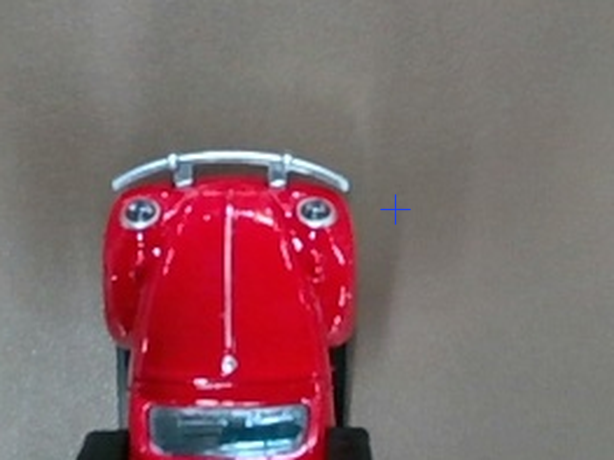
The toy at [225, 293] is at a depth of 0.14 meters.
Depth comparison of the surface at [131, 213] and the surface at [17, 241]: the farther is the surface at [17, 241].
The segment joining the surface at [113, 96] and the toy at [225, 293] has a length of 0.05 meters.
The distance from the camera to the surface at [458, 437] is 0.19 meters.
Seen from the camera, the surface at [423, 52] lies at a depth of 0.17 meters.
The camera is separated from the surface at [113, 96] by 0.17 meters.
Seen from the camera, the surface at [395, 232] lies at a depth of 0.18 meters.
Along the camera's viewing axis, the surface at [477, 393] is 0.19 meters out.
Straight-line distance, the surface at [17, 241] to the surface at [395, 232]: 0.07 meters.
